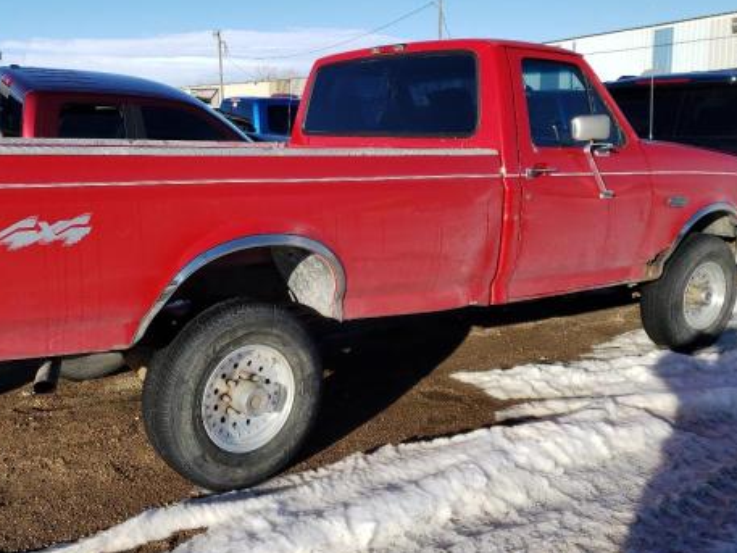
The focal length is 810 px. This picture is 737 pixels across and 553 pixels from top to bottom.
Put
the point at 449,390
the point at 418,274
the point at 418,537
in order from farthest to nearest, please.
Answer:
the point at 449,390 > the point at 418,274 > the point at 418,537

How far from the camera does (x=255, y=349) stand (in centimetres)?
347

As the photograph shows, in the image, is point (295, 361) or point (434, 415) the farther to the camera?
point (434, 415)

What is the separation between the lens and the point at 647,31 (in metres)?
32.5

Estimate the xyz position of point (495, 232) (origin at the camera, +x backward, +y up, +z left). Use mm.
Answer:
(-4178, 225, -648)

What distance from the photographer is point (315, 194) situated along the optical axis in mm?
3435

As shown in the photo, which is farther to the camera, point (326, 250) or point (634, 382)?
point (634, 382)

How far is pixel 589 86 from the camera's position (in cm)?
495

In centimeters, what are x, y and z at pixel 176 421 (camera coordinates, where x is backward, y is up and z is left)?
(-325, -59, 78)

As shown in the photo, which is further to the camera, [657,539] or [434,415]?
[434,415]

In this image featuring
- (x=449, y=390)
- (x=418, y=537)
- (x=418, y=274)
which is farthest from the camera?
(x=449, y=390)

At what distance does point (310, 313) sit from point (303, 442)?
674mm

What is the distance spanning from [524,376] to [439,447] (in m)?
1.30

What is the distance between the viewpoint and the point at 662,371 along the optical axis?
5129 mm

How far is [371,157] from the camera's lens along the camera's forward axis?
11.8 feet

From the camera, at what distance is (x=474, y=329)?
6.27 meters

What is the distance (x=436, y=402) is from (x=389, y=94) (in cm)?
186

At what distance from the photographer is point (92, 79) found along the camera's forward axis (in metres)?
6.73

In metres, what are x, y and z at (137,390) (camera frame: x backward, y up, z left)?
(-4.75, -0.68, 1.37)

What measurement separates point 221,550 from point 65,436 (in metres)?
1.49

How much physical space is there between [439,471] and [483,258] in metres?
1.12

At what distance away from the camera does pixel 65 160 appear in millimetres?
2773

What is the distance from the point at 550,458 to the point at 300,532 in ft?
4.49
